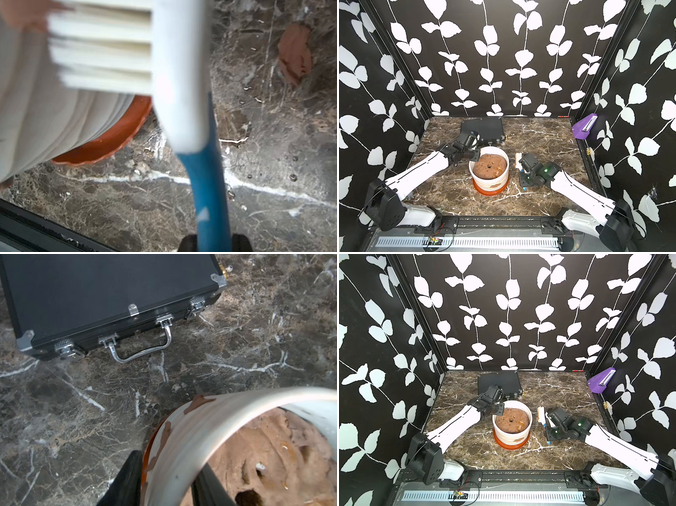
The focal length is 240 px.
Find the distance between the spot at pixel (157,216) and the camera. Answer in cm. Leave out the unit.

24.8

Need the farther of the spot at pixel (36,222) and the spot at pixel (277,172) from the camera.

spot at pixel (36,222)

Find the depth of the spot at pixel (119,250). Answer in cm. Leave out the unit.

28.0

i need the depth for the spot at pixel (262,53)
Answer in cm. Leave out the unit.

17.0

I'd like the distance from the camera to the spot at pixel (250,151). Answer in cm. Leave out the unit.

19.1

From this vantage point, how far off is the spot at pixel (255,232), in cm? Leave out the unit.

20.6

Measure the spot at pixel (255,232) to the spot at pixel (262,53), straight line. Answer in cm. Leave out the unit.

14.1

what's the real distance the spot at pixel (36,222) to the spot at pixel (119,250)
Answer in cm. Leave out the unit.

11.5

